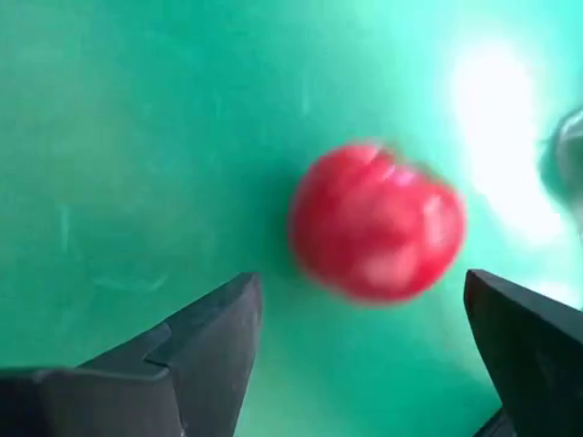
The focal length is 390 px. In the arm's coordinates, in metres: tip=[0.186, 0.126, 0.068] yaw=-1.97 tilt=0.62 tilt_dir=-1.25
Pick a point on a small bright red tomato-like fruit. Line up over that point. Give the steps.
Small bright red tomato-like fruit: at (377, 219)
Spot straight below the gripper: (312, 270)
Gap right in the picture ≈ 0.017 m
Gap up in the picture ≈ 0.019 m
Picture right, in the arm's axes = (cos(yaw), sin(yaw)) = (cos(-1.97), sin(-1.97)) = (-0.389, -0.921)
Picture up, in the arm's axes = (-sin(yaw), cos(yaw)) = (0.921, -0.389)
Move = gap right × picture right + gap up × picture up = 0.017 × (-0.389, -0.921) + 0.019 × (0.921, -0.389) = (0.011, -0.023) m
Goal = tip + move = (0.186, 0.126) + (0.011, -0.023) = (0.197, 0.103) m
Length of the move = √(0.011² + (-0.023)²) = 0.025 m
Lined up to begin with (within 0.02 m)? 0.025 ≥ 0.02, so no
